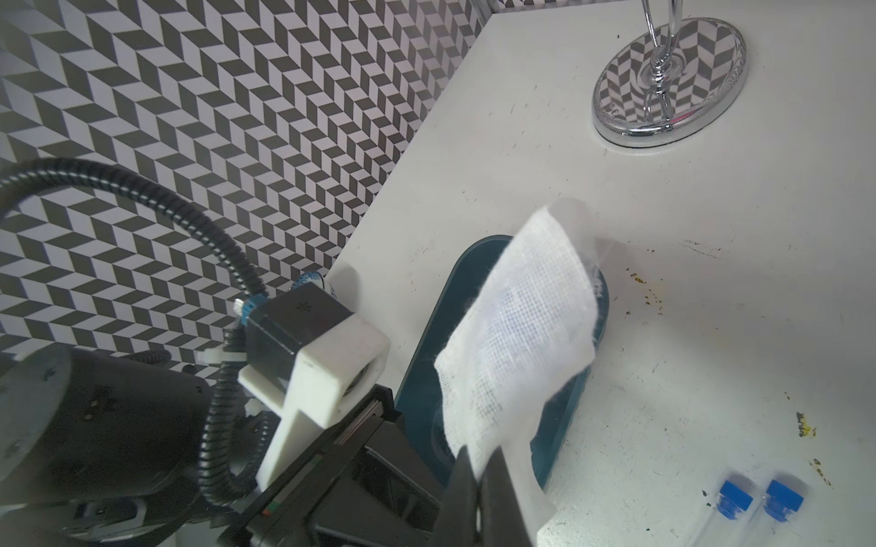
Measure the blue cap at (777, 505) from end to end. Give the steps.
Actual size ≈ 2.1 cm
Endpoints: (771, 516), (789, 488)
Size in pixels = √((789 − 771)² + (516 − 488)²) = 33 px
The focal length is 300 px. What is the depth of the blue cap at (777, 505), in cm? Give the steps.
Depth = focal length × actual size ÷ size in pixels = 300 × 2.1 ÷ 33 = 19.1 cm
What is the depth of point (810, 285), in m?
0.229
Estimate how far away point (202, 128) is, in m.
0.425
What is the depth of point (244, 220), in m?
0.501
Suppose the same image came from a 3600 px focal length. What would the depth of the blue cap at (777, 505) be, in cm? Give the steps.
Depth = focal length × actual size ÷ size in pixels = 3600 × 2.1 ÷ 33 = 229.1 cm
